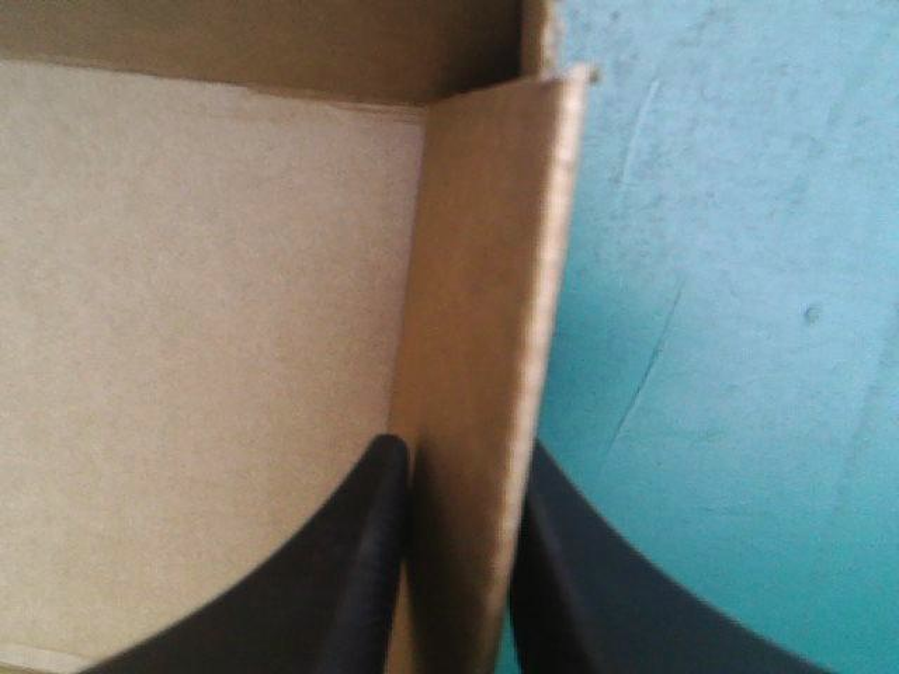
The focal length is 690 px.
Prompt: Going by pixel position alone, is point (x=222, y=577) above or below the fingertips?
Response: Point (x=222, y=577) appears below the fingertips in the camera image.

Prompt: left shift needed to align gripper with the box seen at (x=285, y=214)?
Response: yes

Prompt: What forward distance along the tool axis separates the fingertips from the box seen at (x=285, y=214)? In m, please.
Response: Something like 0.067 metres.

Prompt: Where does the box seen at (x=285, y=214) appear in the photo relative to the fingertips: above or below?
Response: The box seen at (x=285, y=214) appears above the fingertips in the photo.

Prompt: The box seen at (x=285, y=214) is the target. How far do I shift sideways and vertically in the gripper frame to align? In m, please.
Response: The gripper should go 0.042 metres left and 0.033 metres up.

